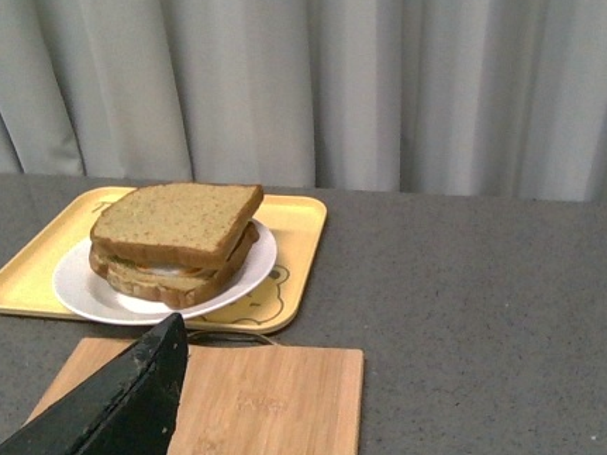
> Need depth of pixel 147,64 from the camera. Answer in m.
approximately 0.671 meters
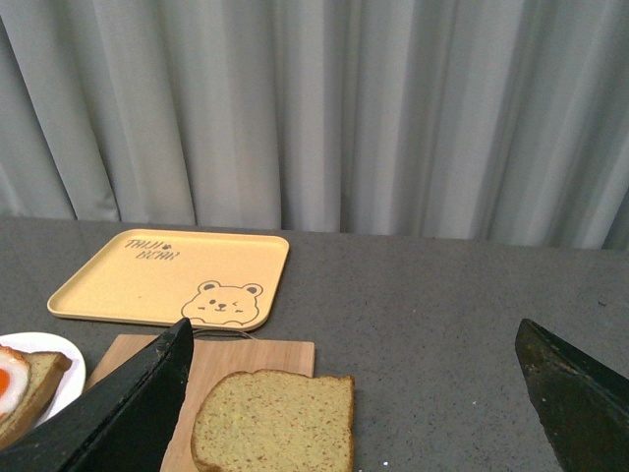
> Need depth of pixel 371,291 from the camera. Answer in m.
approximately 0.574 meters
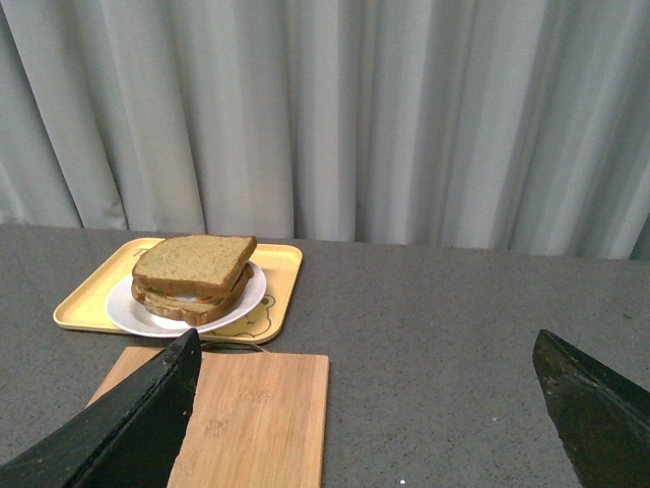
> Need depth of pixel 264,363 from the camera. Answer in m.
approximately 0.457 meters
